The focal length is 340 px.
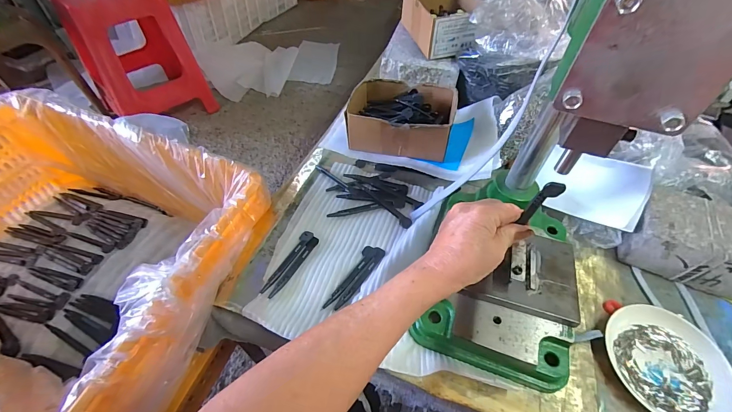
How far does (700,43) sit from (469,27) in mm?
442

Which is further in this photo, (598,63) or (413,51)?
(413,51)

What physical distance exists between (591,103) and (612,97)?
0.035 feet

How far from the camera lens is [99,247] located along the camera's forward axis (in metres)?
0.55

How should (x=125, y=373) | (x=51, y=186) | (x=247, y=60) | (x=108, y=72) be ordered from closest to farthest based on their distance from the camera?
1. (x=125, y=373)
2. (x=51, y=186)
3. (x=108, y=72)
4. (x=247, y=60)

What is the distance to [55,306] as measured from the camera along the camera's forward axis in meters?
0.49

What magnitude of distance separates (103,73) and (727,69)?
1356mm

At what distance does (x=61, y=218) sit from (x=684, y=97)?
0.82 metres

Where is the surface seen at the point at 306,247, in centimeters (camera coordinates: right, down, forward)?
(-7.6, 5.4, 43.0)

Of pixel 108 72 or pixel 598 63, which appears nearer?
pixel 598 63

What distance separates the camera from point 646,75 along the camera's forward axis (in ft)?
0.62

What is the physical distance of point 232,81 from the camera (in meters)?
1.42

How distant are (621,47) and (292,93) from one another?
1.45 metres

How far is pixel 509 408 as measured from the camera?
0.32 meters

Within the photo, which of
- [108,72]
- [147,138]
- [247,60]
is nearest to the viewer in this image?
[147,138]

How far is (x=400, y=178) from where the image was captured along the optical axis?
0.51 meters

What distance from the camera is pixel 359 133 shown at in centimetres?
52.1

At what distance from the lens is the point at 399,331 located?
0.28 metres

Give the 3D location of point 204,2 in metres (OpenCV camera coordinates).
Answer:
(-0.654, -0.825, 1.356)

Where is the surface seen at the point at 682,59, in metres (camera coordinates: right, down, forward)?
(0.168, -0.078, 0.177)

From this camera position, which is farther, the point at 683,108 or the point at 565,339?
the point at 565,339

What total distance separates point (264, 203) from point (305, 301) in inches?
6.30

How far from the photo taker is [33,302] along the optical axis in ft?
1.64
